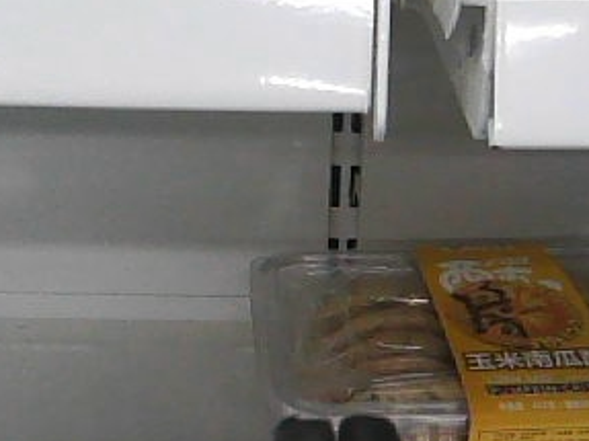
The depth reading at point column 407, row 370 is 44 cm.
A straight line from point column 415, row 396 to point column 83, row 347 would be 27 cm long.
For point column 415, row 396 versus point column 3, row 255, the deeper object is point column 3, row 255.
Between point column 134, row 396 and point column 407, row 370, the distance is 20 cm.
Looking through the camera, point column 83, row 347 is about 62 cm away.
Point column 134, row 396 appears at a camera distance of 58 cm.
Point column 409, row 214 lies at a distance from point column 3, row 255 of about 25 cm.
